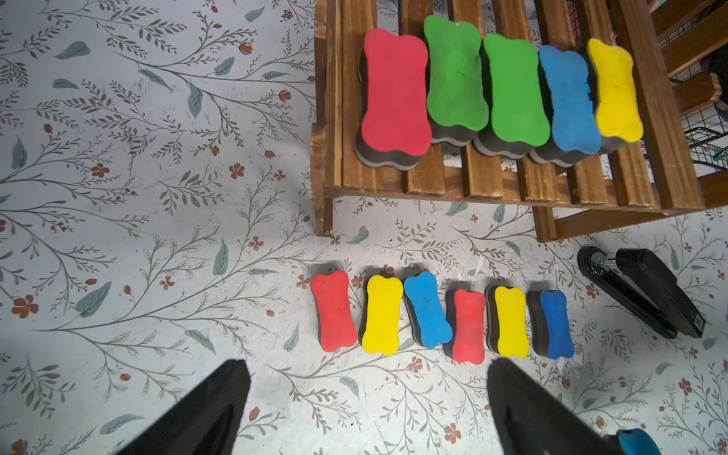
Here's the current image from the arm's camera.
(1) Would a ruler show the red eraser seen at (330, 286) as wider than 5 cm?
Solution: nope
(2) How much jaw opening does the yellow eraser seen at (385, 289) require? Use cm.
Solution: 3.4 cm
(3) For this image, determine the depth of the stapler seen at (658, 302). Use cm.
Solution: 30.4 cm
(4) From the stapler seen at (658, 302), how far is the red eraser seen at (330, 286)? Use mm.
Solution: 390 mm
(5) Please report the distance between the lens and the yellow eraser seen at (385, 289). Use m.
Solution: 0.265 m
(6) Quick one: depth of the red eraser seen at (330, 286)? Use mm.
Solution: 254 mm
